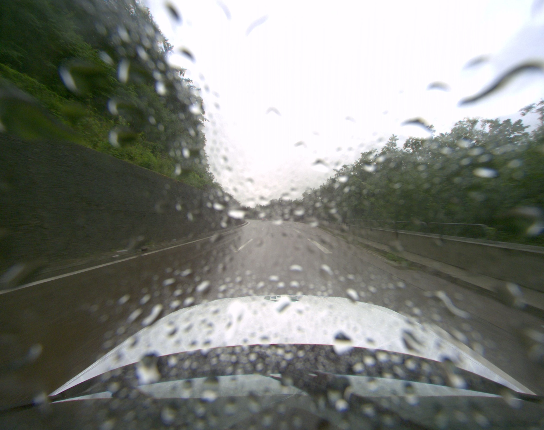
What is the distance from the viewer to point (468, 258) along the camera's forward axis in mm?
4956

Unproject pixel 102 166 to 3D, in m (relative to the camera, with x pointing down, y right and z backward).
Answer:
(-2.37, -8.37, -10.77)

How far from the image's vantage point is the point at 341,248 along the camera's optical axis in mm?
9693

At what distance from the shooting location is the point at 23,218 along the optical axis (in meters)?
6.86

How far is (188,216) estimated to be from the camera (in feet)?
61.7

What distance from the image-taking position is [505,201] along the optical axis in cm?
863

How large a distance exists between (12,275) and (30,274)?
35 centimetres

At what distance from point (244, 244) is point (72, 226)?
7.08 meters

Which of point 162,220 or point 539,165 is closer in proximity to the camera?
point 539,165

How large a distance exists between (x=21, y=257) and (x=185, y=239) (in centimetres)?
907

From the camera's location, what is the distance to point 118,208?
10966mm

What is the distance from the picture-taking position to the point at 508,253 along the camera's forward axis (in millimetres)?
3986

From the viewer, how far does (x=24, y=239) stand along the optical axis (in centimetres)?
671

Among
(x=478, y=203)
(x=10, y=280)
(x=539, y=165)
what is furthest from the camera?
(x=478, y=203)

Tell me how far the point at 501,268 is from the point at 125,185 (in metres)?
15.2

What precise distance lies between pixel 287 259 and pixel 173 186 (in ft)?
46.7

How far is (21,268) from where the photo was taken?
629 centimetres

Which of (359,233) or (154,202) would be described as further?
(154,202)

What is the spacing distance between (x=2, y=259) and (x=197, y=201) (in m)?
16.9

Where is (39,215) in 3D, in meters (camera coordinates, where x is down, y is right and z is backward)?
(0.03, -7.69, -7.28)

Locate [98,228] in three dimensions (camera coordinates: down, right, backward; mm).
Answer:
(581, -7442, -9338)

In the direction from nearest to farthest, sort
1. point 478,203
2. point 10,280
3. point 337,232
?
point 10,280
point 478,203
point 337,232

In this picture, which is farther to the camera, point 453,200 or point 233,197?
point 233,197
